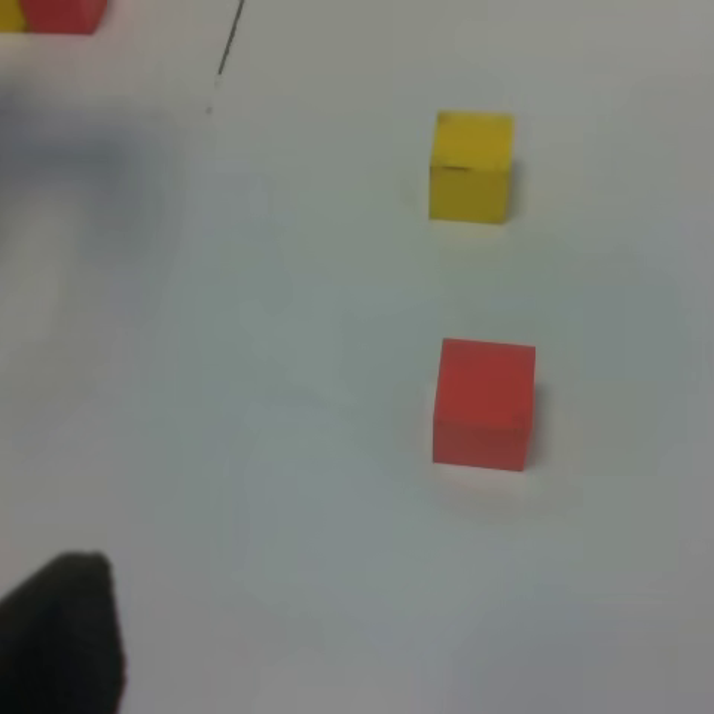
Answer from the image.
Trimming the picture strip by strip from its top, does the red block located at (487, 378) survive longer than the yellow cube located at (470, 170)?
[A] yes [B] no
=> [A] yes
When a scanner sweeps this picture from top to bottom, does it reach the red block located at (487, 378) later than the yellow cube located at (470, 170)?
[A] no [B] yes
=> [B] yes
